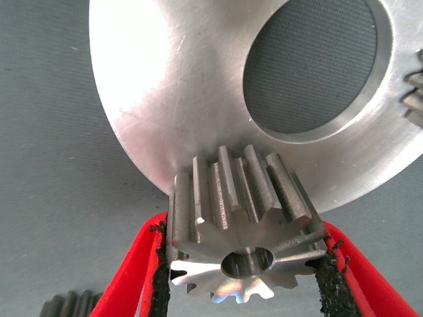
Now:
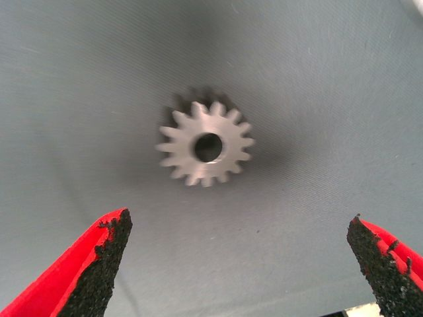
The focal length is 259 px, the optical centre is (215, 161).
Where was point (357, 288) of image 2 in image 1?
out of view
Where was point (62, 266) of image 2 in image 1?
on the gripper
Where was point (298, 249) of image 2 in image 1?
out of view
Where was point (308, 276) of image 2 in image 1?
out of view
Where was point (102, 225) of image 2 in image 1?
on the gripper
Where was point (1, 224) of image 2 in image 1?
out of view
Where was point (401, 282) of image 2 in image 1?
on the gripper
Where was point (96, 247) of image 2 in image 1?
on the gripper
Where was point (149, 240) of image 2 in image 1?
out of view
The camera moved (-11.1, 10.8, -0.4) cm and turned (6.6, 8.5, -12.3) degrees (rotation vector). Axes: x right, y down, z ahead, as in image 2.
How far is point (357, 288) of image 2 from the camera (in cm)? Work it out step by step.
Same point in image 1: out of view, so can't triangulate
Depth by eye ≈ 24.9 cm
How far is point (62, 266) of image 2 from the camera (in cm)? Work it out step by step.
Same point in image 1: it moves with the camera, so can't triangulate
Depth by eye ≈ 6.5 cm
